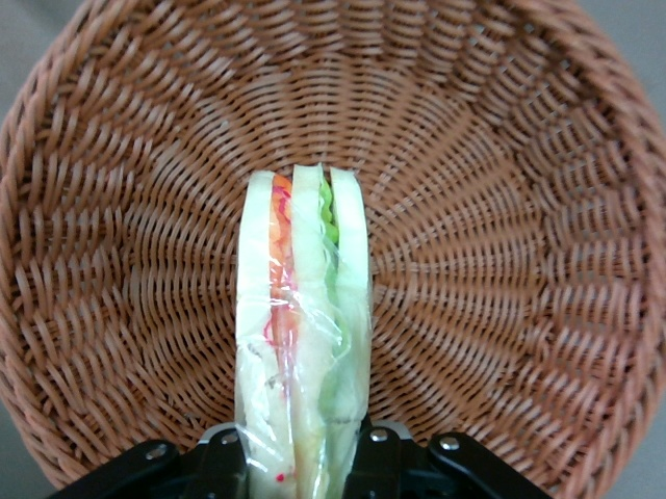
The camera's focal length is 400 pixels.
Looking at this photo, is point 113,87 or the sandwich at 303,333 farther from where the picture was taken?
Point 113,87

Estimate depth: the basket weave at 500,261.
Roughly 20.8 cm

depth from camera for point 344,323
Roughly 13.9 cm

